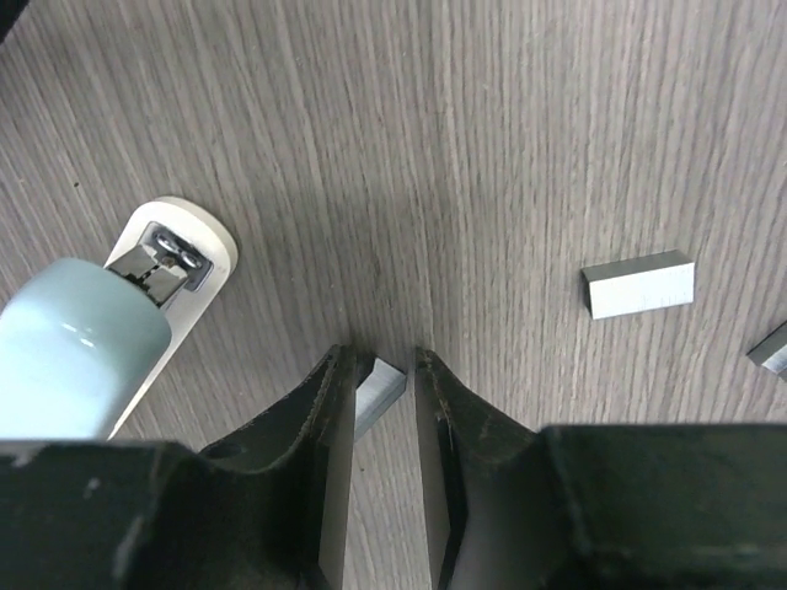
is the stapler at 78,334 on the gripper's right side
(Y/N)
N

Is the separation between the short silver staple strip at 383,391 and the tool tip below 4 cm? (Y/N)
Y

